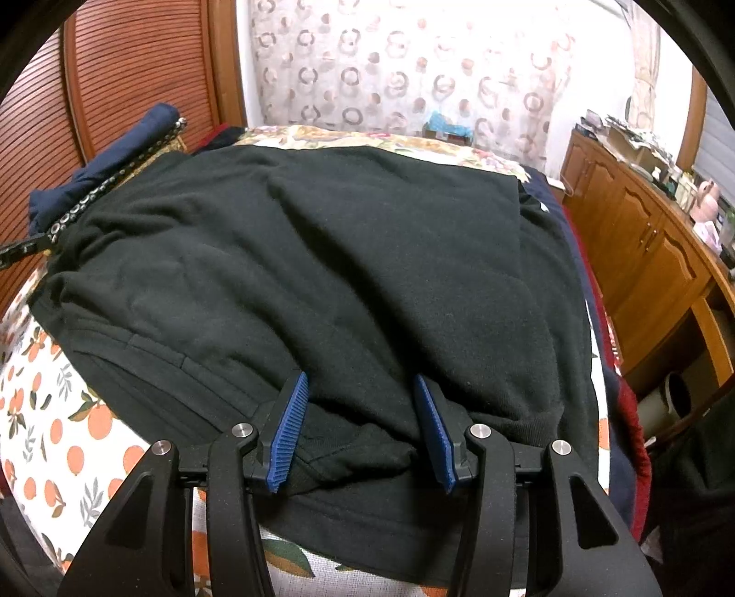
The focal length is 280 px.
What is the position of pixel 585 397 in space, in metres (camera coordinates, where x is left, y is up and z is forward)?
(-0.118, -0.048, 0.107)

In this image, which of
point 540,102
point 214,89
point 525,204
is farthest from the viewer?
point 540,102

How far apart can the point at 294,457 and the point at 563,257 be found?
0.231 metres

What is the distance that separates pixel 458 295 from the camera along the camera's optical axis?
0.137 meters

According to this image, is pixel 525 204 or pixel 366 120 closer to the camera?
pixel 525 204

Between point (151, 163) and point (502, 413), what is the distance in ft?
1.459

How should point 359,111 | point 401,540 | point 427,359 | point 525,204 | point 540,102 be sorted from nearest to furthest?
1. point 401,540
2. point 427,359
3. point 525,204
4. point 540,102
5. point 359,111

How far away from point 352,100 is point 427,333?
2.118m

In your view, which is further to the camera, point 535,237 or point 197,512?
point 535,237

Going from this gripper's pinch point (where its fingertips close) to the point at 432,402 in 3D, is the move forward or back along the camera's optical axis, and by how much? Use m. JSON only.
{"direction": "back", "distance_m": 0.033}

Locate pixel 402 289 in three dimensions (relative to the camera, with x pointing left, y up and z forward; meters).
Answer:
(-0.021, 0.007, 0.135)

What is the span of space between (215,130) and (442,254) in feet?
4.637

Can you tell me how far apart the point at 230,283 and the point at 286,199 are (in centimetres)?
8.7

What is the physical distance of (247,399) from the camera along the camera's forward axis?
4.52 inches

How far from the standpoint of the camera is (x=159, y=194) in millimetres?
233

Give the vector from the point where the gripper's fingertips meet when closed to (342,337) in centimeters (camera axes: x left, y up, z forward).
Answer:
(0.9, 2.1, 0.4)

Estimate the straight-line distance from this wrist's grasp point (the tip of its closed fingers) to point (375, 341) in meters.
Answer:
0.021

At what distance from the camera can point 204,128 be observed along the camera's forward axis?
3.232 ft

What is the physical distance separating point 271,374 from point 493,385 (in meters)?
0.096

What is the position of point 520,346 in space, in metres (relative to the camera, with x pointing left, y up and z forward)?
(-0.075, -0.020, 0.116)

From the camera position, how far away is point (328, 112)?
1744mm

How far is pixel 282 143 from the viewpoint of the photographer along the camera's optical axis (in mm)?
1118

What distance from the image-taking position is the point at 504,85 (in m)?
1.245

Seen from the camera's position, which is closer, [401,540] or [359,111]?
[401,540]

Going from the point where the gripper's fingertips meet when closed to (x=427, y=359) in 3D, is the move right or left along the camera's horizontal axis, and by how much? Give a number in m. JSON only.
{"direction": "right", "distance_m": 0.028}

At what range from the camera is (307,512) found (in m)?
0.087

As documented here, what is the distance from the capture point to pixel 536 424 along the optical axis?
90 mm
